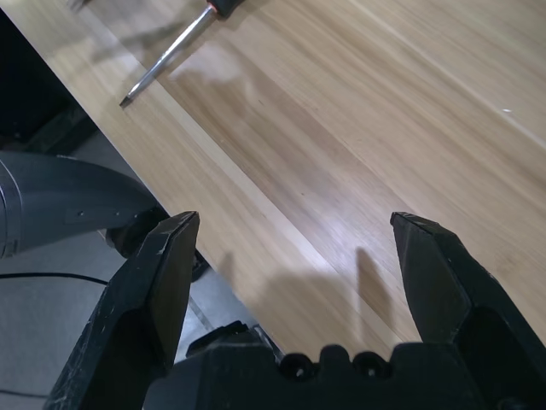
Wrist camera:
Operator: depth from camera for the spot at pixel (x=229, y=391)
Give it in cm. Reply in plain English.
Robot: Somewhere near 6 centimetres.
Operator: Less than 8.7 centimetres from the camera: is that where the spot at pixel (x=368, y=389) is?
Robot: yes
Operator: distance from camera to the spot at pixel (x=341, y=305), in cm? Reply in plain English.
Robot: I'd estimate 19 centimetres.
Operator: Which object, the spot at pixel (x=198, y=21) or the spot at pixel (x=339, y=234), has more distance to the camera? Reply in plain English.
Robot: Looks like the spot at pixel (x=198, y=21).
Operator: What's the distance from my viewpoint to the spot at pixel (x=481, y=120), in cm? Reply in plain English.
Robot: The depth is 20 centimetres.
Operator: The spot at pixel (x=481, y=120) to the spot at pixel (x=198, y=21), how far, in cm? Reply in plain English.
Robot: Around 20 centimetres, point to point.
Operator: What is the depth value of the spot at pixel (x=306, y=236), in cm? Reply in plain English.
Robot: I'd estimate 20 centimetres.
